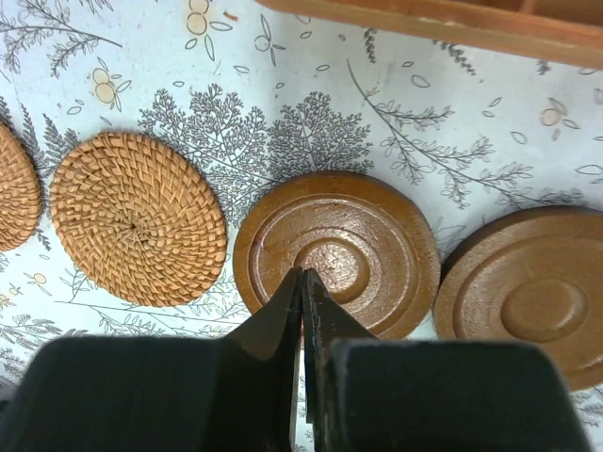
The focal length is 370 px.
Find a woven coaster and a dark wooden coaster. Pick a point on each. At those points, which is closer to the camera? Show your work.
Woven coaster: pixel (138, 220), depth: about 20.6 cm
Dark wooden coaster: pixel (344, 225), depth: about 18.5 cm
Comparison: 18.5 < 20.6
Closer to the camera: dark wooden coaster
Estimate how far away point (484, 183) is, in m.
0.175
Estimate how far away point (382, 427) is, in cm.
2.9
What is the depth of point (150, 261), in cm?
21.6
